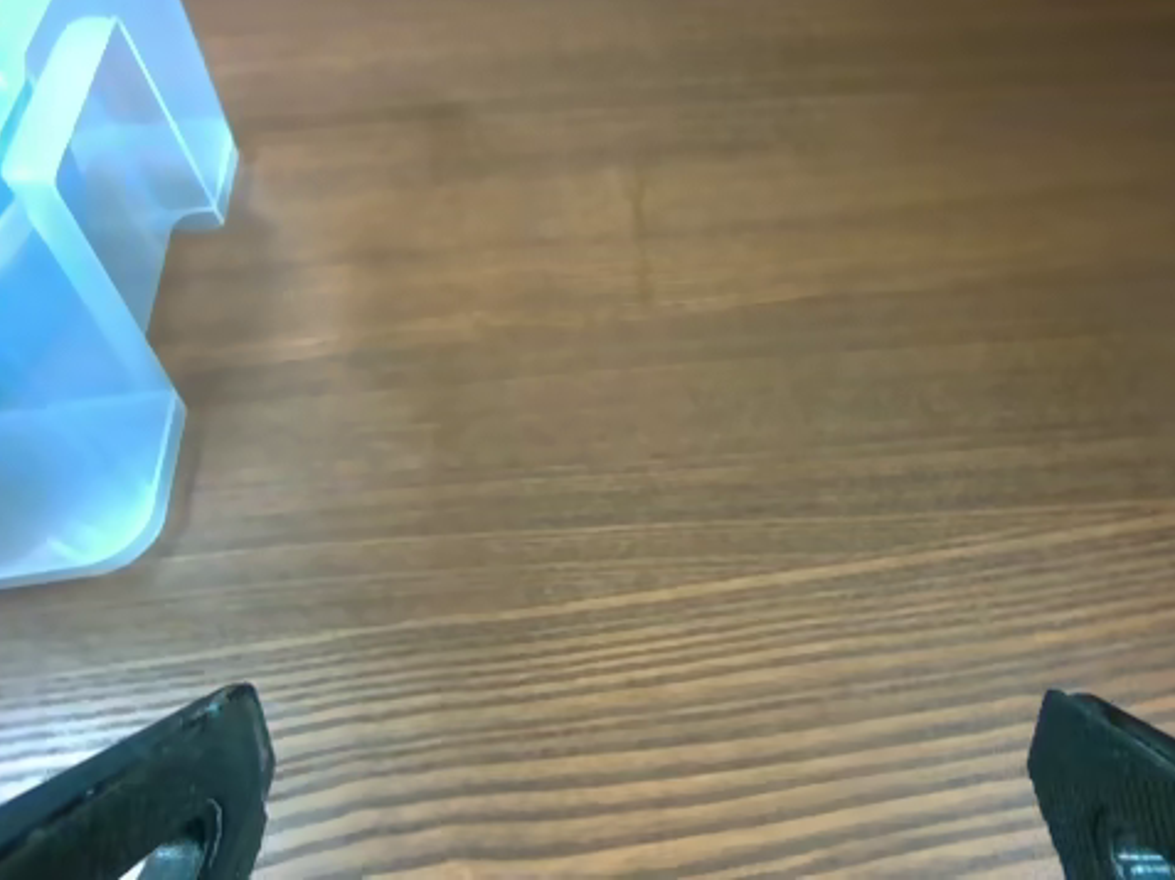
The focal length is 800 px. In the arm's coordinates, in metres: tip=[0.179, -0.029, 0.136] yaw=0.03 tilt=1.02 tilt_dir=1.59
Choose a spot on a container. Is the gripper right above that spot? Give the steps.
Container: pixel (62, 141)
Spot straight below the gripper: (652, 863)
Offset right in the picture ≈ -0.179 m
Offset up in the picture ≈ 0.174 m
Picture right, in the arm's axes = (cos(yaw), sin(yaw)) = (cos(0.03), sin(0.03)) = (1.000, 0.030)
Picture up, in the arm's axes = (-sin(yaw), cos(yaw)) = (-0.030, 1.000)
Move = offset right * picture right + offset up * picture up = -0.179 * (1.000, 0.030) + 0.174 * (-0.030, 1.000) = (-0.184, 0.169) m
Goal = tip + move = (0.179, -0.029) + (-0.184, 0.169) = (-0.005, 0.140) m
Length of the move = sqrt((-0.184)^2 + 0.169^2) = 0.250 m
Lined up (within 0.02 m)? 0.250 >= 0.02, so no
